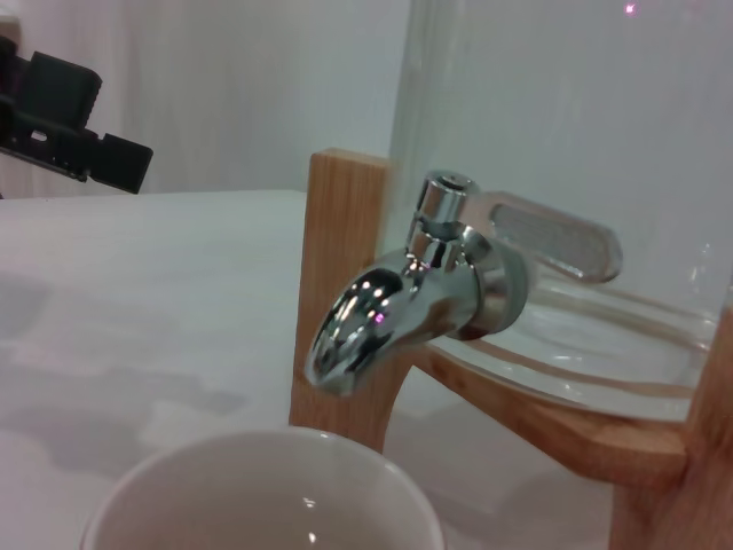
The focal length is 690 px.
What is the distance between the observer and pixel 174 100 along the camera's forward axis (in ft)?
2.97

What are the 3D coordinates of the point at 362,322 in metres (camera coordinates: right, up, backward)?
(-0.003, -0.012, -0.185)

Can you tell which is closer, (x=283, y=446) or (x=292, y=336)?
(x=283, y=446)

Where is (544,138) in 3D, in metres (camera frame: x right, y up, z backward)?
(0.045, 0.037, -0.185)

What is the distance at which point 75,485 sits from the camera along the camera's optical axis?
312 millimetres

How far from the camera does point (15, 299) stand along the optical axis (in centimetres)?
46.0

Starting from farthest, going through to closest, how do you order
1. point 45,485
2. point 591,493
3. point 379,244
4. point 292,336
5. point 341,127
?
point 341,127 → point 292,336 → point 591,493 → point 45,485 → point 379,244

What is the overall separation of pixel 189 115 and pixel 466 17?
74.6cm

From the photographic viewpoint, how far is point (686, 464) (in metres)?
0.19

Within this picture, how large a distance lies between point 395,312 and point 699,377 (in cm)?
8.6

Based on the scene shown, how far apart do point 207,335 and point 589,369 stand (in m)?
0.30

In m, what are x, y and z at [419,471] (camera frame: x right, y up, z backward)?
(0.023, -0.098, -0.355)

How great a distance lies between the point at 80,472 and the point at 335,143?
1.420 ft

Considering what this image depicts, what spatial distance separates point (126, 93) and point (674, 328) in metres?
0.98

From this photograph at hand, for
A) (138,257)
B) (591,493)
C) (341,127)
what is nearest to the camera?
(591,493)

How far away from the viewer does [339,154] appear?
27.7 centimetres

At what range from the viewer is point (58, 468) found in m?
0.32

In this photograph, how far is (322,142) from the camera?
2.267 ft

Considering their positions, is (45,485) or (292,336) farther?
(292,336)

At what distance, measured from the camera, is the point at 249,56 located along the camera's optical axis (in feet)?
2.46

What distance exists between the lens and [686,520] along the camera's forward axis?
19.3 cm

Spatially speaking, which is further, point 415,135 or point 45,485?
point 45,485

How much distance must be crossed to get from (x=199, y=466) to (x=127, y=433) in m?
0.19
